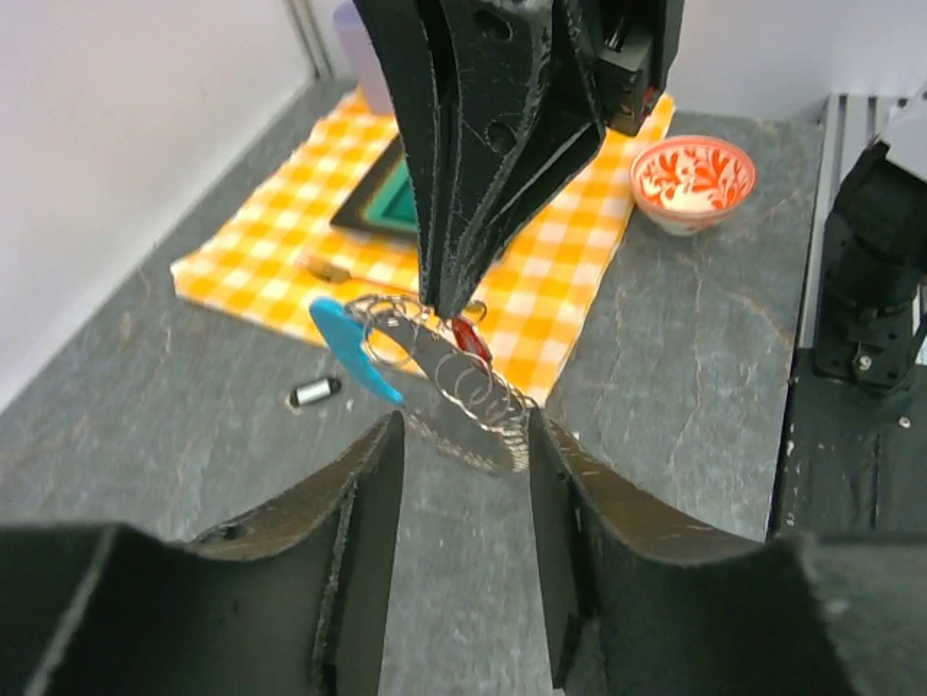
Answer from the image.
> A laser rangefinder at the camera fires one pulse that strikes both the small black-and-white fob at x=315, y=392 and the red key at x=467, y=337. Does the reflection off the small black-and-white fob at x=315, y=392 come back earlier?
no
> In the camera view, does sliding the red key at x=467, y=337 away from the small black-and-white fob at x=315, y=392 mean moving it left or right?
right
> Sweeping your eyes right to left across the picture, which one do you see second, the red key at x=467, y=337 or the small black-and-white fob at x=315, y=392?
the small black-and-white fob
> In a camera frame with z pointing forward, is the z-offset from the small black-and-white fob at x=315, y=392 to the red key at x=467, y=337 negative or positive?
negative
